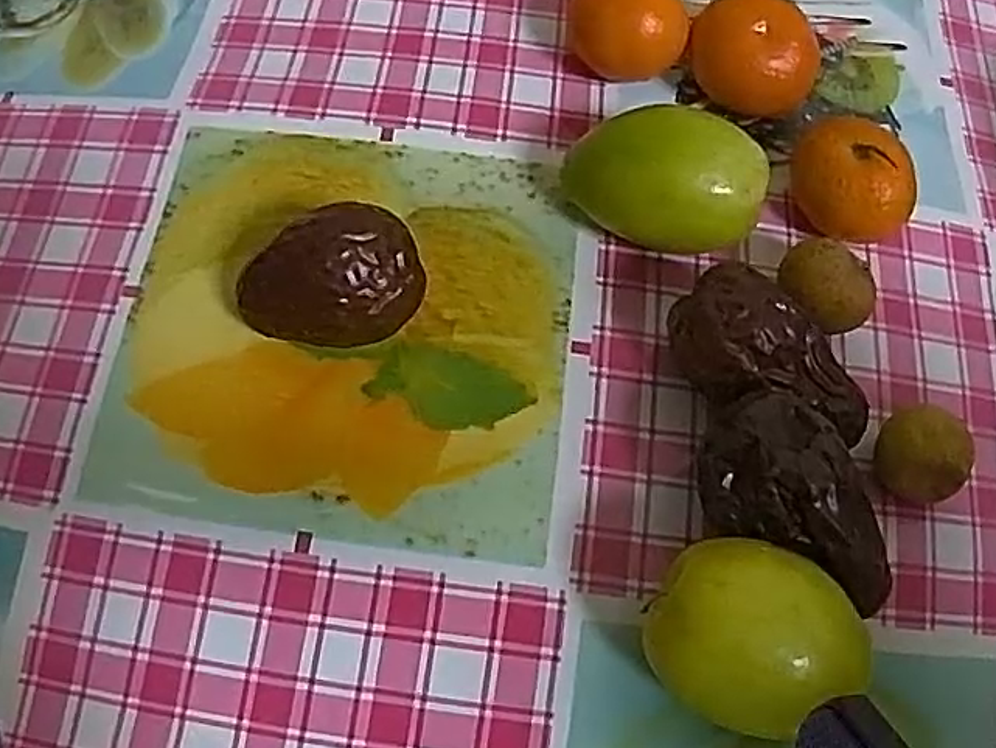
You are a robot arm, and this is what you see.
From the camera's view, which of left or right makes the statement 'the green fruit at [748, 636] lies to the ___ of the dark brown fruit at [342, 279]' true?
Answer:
Right.
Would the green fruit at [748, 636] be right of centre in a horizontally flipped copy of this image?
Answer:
No.
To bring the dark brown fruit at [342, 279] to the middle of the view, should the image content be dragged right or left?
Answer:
Right.
